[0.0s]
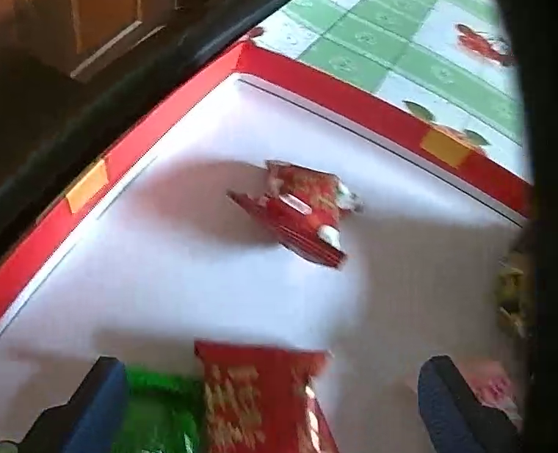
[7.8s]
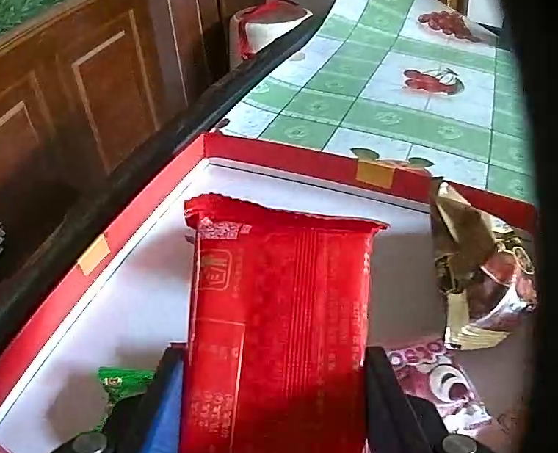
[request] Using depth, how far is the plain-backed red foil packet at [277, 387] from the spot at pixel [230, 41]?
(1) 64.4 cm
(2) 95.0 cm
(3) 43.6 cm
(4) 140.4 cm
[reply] (4) 140.4 cm
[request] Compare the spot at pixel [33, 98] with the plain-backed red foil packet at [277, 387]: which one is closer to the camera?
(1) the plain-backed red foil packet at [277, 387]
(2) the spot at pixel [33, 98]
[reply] (1) the plain-backed red foil packet at [277, 387]
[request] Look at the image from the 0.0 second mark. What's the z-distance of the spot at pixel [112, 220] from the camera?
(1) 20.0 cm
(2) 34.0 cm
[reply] (1) 20.0 cm
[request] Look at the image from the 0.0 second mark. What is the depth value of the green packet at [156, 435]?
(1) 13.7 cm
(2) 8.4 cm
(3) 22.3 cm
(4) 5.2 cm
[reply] (1) 13.7 cm
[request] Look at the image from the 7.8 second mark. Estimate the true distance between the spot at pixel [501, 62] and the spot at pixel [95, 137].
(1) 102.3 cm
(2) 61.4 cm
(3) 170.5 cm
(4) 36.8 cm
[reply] (1) 102.3 cm
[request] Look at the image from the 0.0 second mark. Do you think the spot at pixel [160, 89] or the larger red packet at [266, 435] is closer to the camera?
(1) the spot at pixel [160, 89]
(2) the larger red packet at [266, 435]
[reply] (2) the larger red packet at [266, 435]
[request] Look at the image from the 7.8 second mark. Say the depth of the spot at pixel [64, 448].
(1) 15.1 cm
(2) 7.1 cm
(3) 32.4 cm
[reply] (2) 7.1 cm
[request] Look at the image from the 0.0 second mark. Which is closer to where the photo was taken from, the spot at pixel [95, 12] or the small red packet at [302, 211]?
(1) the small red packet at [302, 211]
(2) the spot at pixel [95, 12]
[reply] (1) the small red packet at [302, 211]
